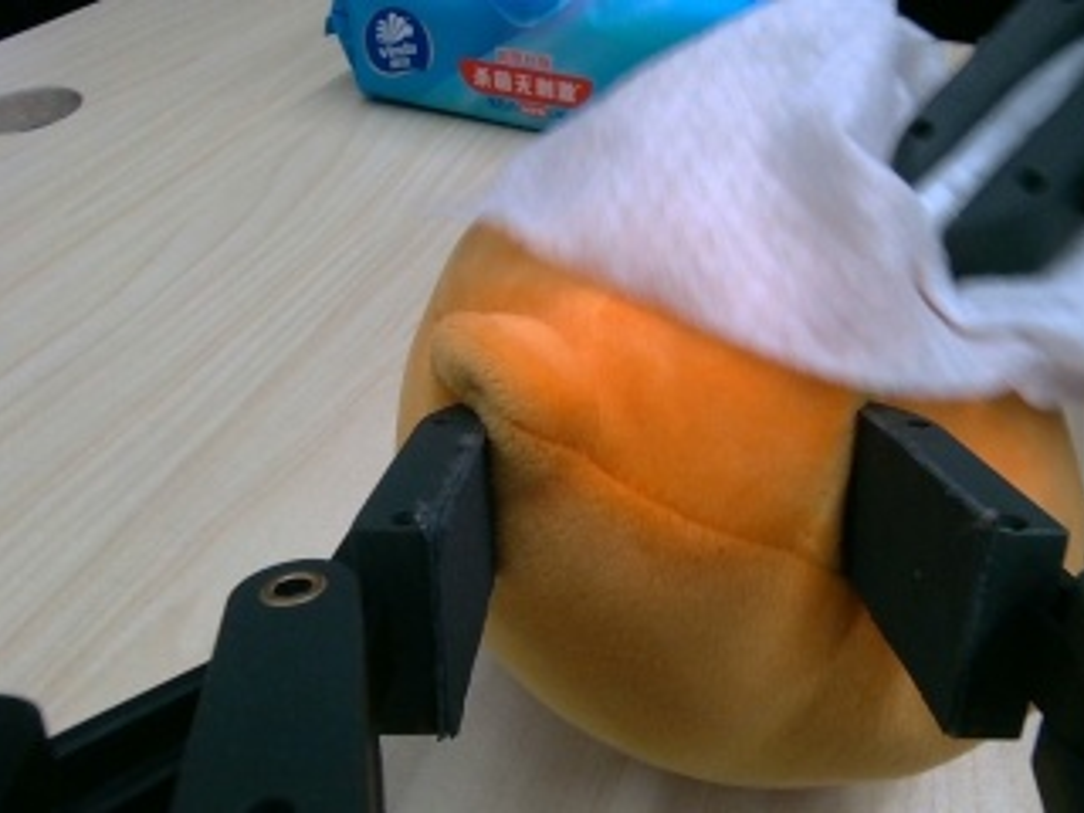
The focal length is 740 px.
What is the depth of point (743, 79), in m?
0.113
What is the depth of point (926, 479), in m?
0.075
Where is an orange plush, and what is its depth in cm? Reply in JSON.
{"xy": [679, 624], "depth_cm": 8.7}
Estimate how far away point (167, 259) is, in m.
0.265
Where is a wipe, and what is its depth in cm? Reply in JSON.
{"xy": [713, 194], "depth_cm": 10.5}
